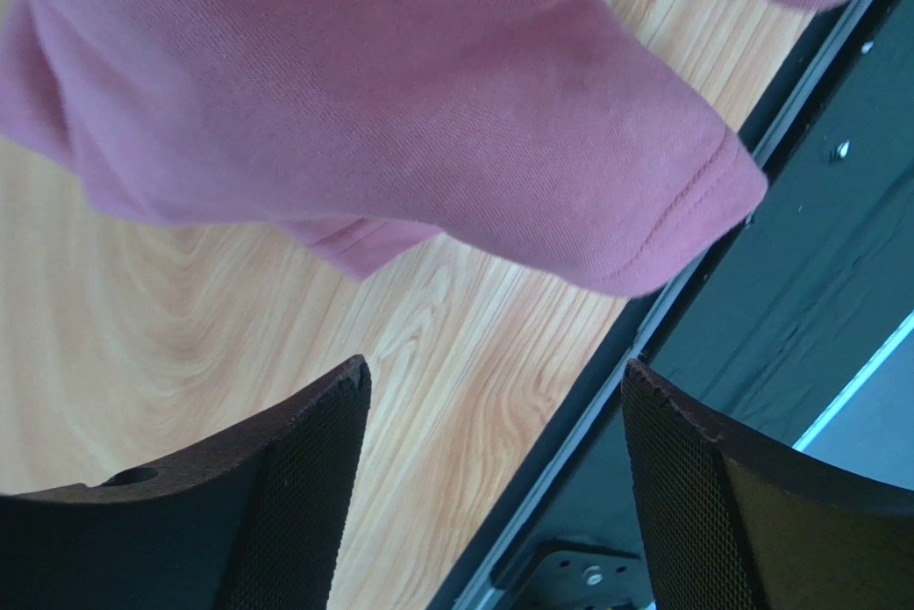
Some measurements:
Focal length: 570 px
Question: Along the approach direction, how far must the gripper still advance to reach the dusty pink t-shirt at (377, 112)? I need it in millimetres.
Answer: 41

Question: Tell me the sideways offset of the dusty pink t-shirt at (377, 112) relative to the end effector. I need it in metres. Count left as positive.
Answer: +0.03

